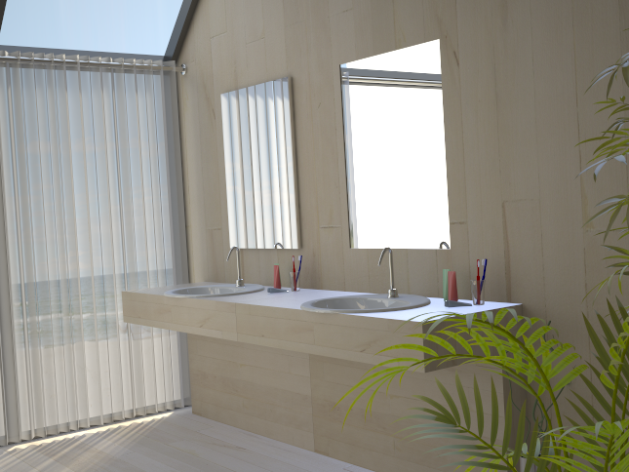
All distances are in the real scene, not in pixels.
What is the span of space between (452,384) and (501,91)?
1.16 meters

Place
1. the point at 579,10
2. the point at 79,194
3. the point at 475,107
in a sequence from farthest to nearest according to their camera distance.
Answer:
the point at 79,194 → the point at 475,107 → the point at 579,10

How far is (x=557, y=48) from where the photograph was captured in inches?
121

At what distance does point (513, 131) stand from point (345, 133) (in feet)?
3.30

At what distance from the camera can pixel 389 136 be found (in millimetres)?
3810

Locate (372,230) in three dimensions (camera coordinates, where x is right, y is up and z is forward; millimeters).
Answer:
(264, 25, 3946)

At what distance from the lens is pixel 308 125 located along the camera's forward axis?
168 inches

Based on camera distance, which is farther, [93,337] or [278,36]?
[93,337]

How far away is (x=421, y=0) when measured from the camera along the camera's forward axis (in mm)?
3589

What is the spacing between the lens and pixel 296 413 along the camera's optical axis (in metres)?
4.28

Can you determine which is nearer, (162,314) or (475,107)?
(475,107)

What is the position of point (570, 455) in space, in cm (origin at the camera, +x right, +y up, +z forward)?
(52, -44, 173)

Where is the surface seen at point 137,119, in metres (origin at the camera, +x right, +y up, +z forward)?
(-1.02, 0.67, 5.00)

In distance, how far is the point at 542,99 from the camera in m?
3.14

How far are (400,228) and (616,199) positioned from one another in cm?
175

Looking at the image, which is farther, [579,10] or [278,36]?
[278,36]

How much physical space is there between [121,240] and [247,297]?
1188 mm

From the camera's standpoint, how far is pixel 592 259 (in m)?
3.02

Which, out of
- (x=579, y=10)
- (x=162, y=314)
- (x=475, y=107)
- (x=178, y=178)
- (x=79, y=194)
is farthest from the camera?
(x=178, y=178)

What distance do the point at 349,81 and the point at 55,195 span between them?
1.83m

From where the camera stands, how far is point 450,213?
3545 mm

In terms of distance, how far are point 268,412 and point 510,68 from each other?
221cm

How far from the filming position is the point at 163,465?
4.12 m
